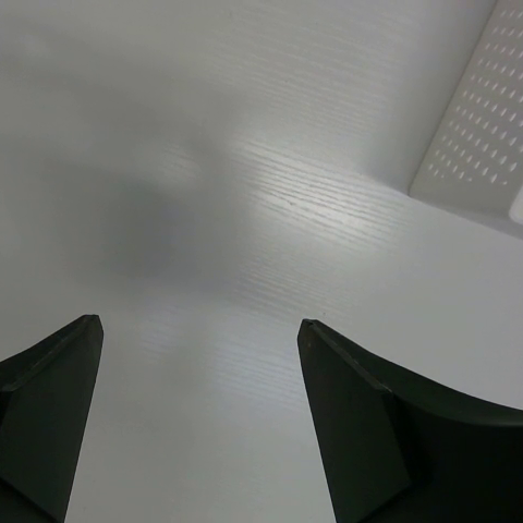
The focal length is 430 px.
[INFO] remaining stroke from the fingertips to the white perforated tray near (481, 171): 9.1 centimetres
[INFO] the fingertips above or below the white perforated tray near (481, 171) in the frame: Below
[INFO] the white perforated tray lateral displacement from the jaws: Right: 14.1 centimetres
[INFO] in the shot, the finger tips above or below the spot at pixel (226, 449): Above
